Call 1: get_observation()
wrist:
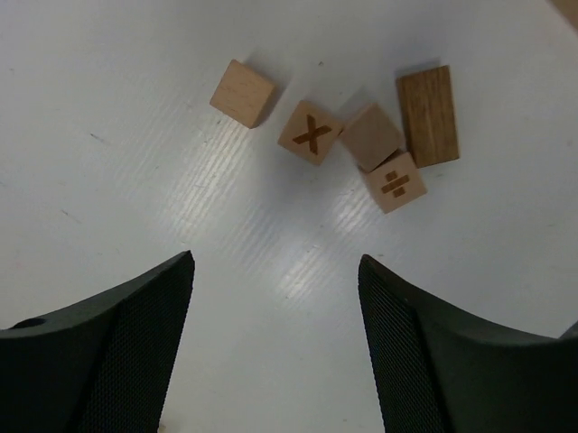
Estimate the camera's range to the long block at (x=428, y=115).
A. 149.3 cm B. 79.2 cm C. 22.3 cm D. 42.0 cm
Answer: C
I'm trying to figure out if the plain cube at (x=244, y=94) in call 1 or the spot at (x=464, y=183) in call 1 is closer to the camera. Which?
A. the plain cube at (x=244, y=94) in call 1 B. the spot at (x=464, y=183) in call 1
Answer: A
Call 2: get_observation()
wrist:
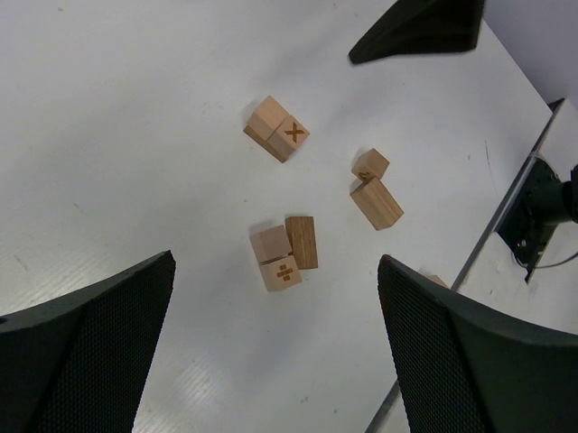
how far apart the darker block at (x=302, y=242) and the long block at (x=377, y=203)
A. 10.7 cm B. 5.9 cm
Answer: A
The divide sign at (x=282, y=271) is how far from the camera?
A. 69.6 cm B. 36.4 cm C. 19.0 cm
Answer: B
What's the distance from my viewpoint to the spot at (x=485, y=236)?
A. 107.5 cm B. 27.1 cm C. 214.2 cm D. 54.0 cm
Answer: D
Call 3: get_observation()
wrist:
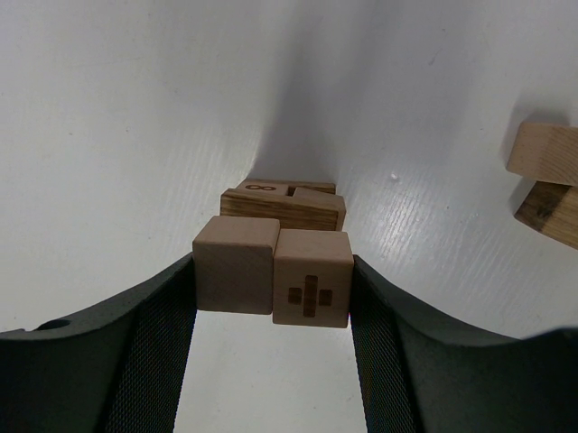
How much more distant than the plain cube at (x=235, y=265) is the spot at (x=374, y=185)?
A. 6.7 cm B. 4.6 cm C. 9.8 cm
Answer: C
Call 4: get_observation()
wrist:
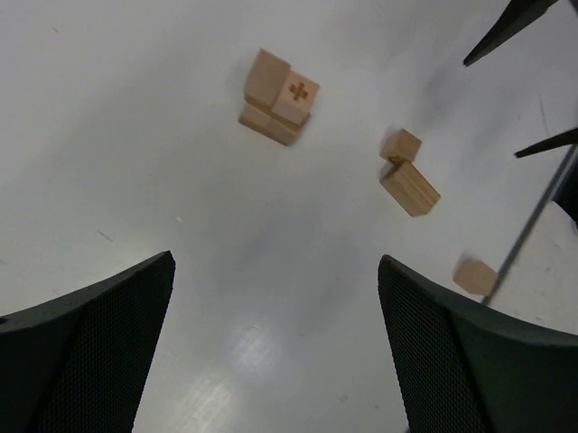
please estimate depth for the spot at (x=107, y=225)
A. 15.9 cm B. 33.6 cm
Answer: B
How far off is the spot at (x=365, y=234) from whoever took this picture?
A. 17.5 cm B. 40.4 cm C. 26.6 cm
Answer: B
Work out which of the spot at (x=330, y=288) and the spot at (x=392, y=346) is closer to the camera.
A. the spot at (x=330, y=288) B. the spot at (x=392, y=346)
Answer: B
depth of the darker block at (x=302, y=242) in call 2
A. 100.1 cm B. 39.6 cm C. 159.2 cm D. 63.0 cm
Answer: B
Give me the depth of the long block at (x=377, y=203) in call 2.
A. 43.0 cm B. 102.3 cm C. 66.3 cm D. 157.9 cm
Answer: A
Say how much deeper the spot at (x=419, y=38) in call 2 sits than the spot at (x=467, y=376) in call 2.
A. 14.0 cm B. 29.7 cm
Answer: A
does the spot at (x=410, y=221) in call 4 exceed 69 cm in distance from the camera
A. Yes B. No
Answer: B
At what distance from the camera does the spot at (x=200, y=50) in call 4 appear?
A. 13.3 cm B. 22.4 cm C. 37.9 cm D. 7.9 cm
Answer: C
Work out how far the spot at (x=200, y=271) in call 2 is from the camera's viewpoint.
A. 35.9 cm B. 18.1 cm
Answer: A
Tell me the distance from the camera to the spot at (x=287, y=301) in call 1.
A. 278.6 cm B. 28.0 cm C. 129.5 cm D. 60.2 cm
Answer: B
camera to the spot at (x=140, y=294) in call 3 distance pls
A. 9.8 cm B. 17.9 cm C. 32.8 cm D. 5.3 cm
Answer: A
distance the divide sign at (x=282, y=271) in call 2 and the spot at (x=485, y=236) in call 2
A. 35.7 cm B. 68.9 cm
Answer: A
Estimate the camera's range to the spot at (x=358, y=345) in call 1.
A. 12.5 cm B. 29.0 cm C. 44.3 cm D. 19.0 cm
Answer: B
